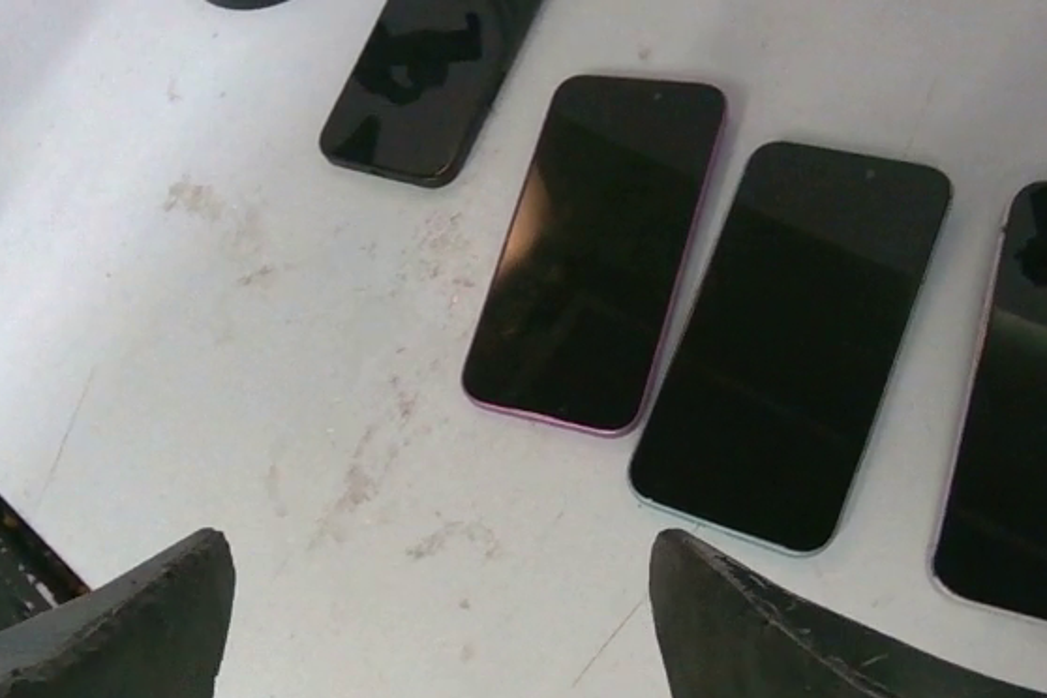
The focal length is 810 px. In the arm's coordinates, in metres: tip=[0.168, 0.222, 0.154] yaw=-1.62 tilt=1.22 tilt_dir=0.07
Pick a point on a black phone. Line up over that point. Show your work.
Black phone: at (438, 55)
Where the gripper would land: (573, 626)
Offset right in the picture: about -0.044 m
Offset up in the picture: about 0.251 m
Picture right, in the arm's axes = (cos(yaw), sin(yaw)) = (cos(-1.62), sin(-1.62)) = (-0.049, -0.999)
Picture up, in the arm's axes = (-sin(yaw), cos(yaw)) = (0.999, -0.049)
Move = offset right * picture right + offset up * picture up = -0.044 * (-0.049, -0.999) + 0.251 * (0.999, -0.049) = (0.253, 0.032) m
Goal = tip + move = (0.168, 0.222) + (0.253, 0.032) = (0.421, 0.254) m
Length of the move = sqrt(0.253^2 + 0.032^2) = 0.255 m
Lined up before moving (within 0.02 m)? 0.255 >= 0.02, so no
